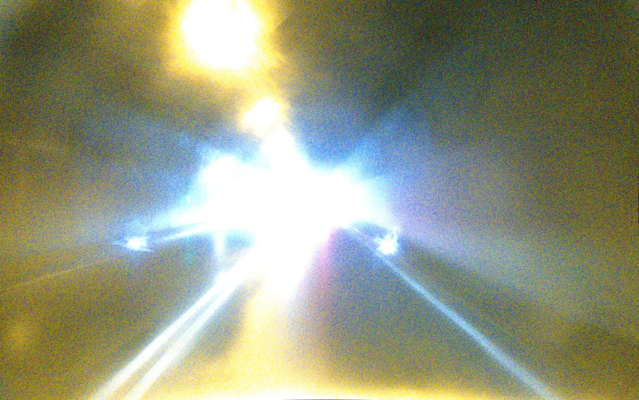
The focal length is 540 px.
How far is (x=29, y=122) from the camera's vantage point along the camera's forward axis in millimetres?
12746

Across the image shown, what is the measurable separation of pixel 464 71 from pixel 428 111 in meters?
4.32

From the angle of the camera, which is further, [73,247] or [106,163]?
[106,163]

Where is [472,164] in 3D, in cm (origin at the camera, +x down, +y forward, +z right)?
(-71, 1227, 337)

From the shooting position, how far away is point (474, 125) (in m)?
11.9

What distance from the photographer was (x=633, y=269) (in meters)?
5.99

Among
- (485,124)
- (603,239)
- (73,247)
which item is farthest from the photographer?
(73,247)

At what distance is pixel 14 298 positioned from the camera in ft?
29.8

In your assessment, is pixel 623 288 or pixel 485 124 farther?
pixel 485 124

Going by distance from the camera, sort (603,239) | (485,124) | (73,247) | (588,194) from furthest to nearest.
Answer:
(73,247) > (485,124) > (588,194) > (603,239)

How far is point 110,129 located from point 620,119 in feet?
51.6

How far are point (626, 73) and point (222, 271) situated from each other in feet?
24.5

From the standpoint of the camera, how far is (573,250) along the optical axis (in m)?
7.33

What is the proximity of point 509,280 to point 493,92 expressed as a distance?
11.2 ft

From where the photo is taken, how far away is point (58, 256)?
44.9 feet

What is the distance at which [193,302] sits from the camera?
7.71 metres

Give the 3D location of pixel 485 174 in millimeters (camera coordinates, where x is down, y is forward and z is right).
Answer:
(-442, 11121, 3315)

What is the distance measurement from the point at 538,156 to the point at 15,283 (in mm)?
9096

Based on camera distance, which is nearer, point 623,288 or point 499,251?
point 623,288

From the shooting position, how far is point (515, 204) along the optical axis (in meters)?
9.73

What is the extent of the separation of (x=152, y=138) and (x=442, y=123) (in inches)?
476

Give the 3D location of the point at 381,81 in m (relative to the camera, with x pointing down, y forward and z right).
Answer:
(-3.38, 16.64, 1.76)

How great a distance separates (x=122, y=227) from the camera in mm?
18992
